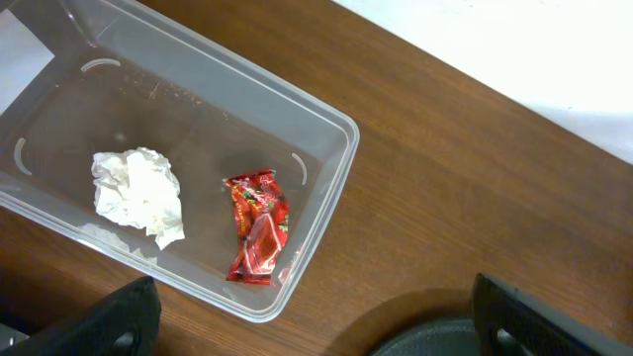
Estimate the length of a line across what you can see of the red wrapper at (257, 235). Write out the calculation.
Actual span ≈ 10.9 cm
Edges: (257, 172), (258, 284)
Span in the image = √((258 − 257)² + (284 − 172)²) = 112 px
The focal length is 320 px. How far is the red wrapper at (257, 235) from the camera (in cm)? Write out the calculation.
Distance from the camera = focal length × actual span ÷ span in the image = 320 × 10.9 ÷ 112 = 31.1 cm
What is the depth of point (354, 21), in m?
0.441
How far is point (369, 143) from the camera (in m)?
0.399
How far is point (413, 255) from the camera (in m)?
0.374
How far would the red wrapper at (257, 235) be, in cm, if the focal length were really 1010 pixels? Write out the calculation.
Distance from the camera = focal length × actual span ÷ span in the image = 1010 × 10.9 ÷ 112 = 98.3 cm
